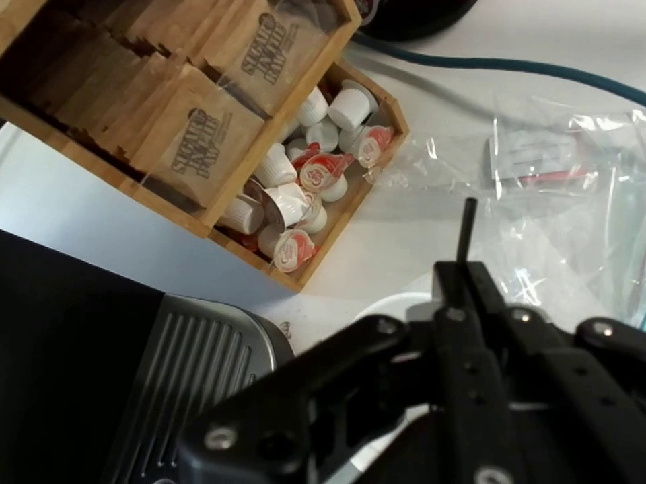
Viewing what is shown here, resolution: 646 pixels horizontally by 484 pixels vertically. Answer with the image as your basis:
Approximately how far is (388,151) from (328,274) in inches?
4.51

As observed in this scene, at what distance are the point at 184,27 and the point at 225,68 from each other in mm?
41

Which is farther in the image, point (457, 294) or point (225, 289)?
point (225, 289)

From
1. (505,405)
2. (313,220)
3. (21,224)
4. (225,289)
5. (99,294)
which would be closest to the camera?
(505,405)

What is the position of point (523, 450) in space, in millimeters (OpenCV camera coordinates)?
(32, 34, 77)

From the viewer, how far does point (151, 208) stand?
0.258 m

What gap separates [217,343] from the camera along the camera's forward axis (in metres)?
0.373

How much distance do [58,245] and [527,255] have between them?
451 millimetres

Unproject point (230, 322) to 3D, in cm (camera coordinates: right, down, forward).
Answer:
(-6.8, 6.0, 37.5)

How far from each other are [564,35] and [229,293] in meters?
0.357

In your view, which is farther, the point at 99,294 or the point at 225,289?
the point at 225,289

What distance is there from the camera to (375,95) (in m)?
0.380

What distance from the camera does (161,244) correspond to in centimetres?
47.7

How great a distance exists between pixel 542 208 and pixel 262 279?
0.231 m

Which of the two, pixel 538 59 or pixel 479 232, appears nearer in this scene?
pixel 479 232

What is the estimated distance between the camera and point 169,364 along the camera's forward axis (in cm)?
38.2

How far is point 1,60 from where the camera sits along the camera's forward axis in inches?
13.11

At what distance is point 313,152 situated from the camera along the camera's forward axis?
0.402m

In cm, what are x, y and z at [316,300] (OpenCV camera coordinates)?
(-0.5, 4.7, 39.9)

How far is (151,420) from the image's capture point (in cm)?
37.1

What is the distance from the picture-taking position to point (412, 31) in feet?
1.455

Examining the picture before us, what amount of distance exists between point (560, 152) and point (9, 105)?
1.109ft

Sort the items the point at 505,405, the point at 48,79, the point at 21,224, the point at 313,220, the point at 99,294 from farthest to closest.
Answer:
the point at 21,224 > the point at 313,220 > the point at 99,294 > the point at 48,79 > the point at 505,405
